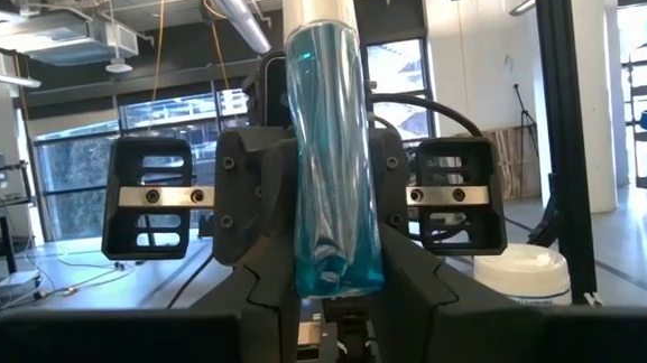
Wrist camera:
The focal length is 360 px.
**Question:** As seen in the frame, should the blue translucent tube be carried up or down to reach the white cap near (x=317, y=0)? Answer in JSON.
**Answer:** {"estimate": "up"}

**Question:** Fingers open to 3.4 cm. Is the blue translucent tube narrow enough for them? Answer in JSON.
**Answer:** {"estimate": true}

